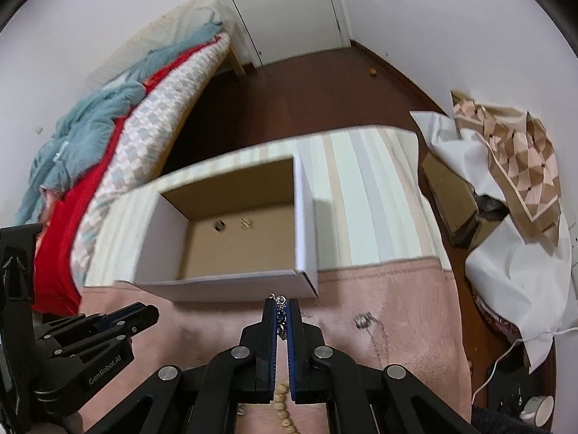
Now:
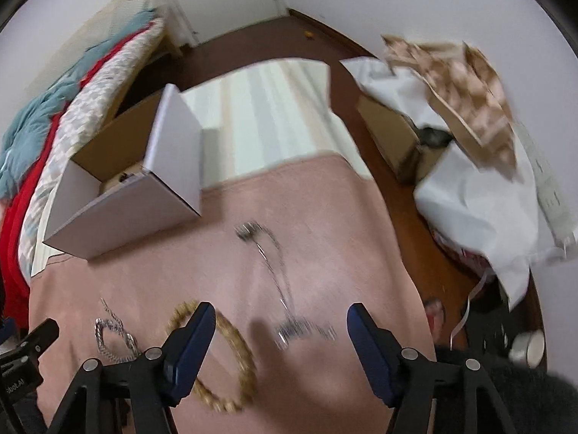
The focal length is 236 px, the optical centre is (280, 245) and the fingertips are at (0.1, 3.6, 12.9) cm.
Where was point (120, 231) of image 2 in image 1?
[232, 296]
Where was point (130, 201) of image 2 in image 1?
[266, 284]
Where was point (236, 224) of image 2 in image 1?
[353, 313]
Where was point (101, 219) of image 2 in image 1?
[224, 287]
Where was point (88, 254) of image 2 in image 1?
[176, 298]
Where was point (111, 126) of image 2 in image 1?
[217, 176]
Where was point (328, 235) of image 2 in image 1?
[424, 332]
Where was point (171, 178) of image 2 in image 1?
[310, 271]
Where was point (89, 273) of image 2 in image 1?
[175, 315]
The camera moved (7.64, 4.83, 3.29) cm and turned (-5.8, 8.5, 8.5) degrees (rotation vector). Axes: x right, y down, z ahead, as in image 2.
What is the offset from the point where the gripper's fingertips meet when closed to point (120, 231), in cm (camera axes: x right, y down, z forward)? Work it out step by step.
Same point in image 1: (232, 296)
Lens distortion: too large to triangulate
Depth ≈ 18.1 cm
Right of the camera ≈ -14.9 cm
Down from the camera ≈ -1.3 cm
From the fingertips = (right, down, depth) - fingertips = (-14.9, -1.3, 18.1) - (0.1, 3.6, 12.9) = (-15.0, -4.9, 5.2) cm
Between the fingers? no
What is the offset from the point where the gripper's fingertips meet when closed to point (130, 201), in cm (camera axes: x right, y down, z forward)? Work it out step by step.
Same point in image 1: (266, 284)
Lens distortion: too large to triangulate
Depth ≈ 14.8 cm
Right of the camera ≈ -11.3 cm
Down from the camera ≈ -3.3 cm
From the fingertips = (right, down, depth) - fingertips = (-11.3, -3.3, 14.8) - (0.1, 3.6, 12.9) = (-11.4, -6.9, 1.9) cm
Between the fingers? no
